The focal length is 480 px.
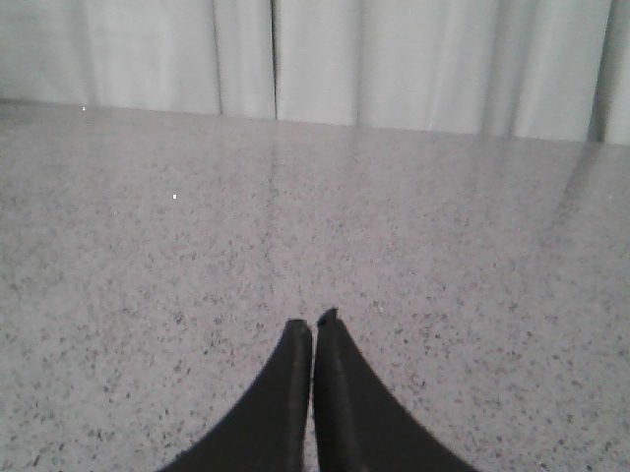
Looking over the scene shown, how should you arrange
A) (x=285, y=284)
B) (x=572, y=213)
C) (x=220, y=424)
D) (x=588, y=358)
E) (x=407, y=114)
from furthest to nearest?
(x=407, y=114) → (x=572, y=213) → (x=285, y=284) → (x=588, y=358) → (x=220, y=424)

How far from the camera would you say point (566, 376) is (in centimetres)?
22.7

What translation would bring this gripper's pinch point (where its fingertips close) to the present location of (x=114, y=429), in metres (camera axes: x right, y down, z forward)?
(-0.075, 0.047, 0.068)

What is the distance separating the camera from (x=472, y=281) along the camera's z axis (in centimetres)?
29.7

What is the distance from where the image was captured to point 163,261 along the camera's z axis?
0.297 m

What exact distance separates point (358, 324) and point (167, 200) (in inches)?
7.87

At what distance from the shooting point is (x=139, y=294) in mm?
264

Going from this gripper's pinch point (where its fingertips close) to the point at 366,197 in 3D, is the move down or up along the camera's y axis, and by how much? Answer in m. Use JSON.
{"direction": "up", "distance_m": 0.050}

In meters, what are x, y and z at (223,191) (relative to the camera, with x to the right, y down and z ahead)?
(-0.076, -0.021, 0.402)

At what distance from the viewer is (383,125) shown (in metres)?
0.636

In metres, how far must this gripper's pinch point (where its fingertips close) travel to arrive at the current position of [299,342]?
0.020

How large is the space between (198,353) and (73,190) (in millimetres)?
229

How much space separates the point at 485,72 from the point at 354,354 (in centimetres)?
56.8

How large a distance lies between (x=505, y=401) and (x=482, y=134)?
468 mm

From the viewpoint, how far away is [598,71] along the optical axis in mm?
601

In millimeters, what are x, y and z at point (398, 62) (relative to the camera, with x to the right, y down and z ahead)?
(102, -191, 604)

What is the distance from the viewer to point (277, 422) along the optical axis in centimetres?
7.2

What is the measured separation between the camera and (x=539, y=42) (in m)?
0.570

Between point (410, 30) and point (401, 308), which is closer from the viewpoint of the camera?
point (401, 308)

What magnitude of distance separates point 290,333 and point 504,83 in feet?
1.947

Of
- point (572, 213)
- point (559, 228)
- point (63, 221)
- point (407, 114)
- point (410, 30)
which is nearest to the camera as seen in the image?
point (63, 221)

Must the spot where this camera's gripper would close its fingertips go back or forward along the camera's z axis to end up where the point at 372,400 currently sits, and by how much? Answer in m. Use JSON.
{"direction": "back", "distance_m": 0.037}

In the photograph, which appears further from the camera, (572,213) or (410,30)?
(410,30)

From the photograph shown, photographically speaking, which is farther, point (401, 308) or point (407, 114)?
point (407, 114)

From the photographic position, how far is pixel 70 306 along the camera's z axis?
0.826 ft

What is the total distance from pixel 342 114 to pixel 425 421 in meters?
0.473

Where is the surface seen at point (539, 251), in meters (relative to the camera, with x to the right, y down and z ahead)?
(0.156, 0.024, 0.340)
